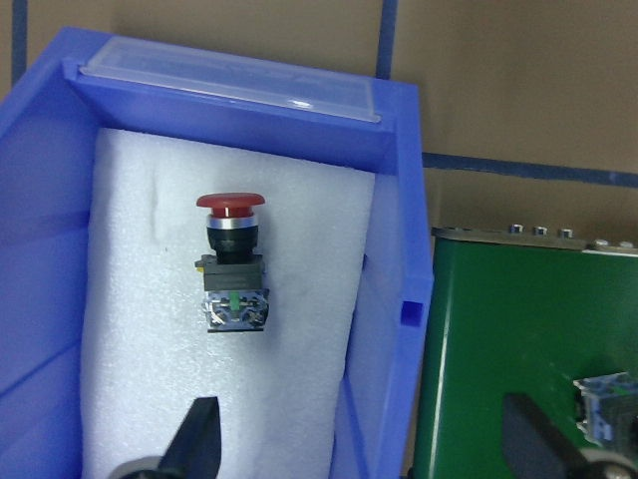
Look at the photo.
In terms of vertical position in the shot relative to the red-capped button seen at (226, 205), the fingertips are further down.
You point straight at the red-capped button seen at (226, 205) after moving 0.064 m left and 0.066 m up.
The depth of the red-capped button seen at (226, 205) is 0.248 m.
